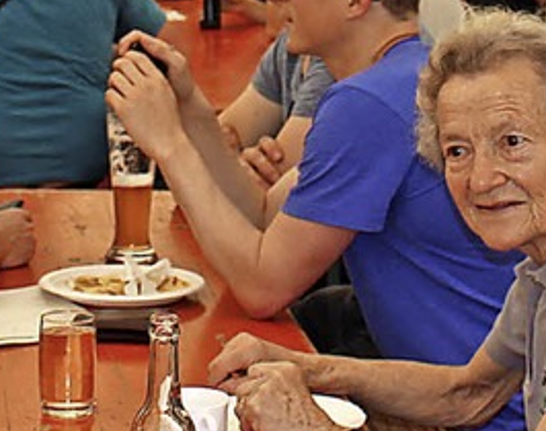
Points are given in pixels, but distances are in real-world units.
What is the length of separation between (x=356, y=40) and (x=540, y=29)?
0.75 m

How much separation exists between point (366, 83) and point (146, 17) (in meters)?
2.05

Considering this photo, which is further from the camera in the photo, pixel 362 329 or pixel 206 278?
pixel 362 329

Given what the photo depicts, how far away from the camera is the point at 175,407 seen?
1995 mm

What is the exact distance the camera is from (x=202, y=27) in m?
6.57

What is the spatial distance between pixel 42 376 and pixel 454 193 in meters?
0.62

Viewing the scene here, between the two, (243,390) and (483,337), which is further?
(483,337)

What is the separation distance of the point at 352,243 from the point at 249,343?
494 millimetres

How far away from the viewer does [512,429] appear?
281 centimetres

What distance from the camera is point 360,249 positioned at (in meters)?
3.01

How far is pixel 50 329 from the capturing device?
2.39 meters

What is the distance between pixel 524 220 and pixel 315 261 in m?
0.60

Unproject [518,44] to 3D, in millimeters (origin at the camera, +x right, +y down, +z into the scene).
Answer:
(329, -230, 2428)

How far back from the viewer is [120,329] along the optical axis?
2.80m

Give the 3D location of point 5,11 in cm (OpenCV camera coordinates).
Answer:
(-68, -52, 454)

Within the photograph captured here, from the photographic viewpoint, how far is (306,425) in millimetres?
2212

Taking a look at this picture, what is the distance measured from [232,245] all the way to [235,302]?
11 cm

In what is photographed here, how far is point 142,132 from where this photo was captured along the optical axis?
3149 millimetres

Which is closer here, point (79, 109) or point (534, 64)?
point (534, 64)

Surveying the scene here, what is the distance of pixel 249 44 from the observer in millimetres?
6103

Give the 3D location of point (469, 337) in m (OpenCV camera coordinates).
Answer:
(0.32, 0.20, 2.94)

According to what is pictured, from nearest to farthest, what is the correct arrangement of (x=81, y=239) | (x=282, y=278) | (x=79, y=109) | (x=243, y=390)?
1. (x=243, y=390)
2. (x=282, y=278)
3. (x=81, y=239)
4. (x=79, y=109)

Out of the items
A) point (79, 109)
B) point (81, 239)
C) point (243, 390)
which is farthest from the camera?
point (79, 109)
